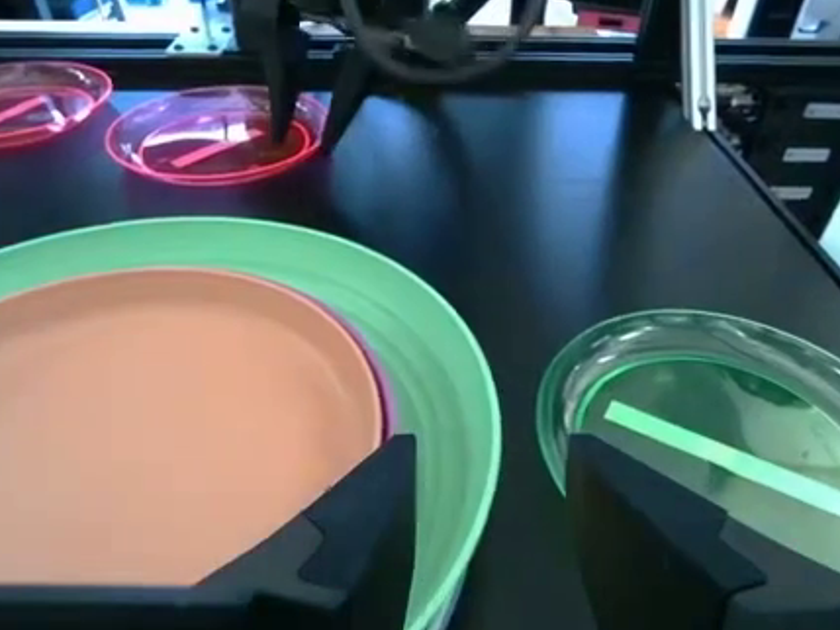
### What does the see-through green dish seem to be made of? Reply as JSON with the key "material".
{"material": "plastic"}

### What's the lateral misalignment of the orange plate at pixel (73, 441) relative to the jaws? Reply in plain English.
I need to move sideways to line up with the orange plate at pixel (73, 441), and the move is 14.7 cm left.

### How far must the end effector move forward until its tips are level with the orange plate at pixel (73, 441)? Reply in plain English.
Along the gripper's pointing direction, the orange plate at pixel (73, 441) lies ahead of the fingertips by 11.7 cm.

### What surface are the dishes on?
A smooth black tabletop

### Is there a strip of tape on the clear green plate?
Yes, a light green strip

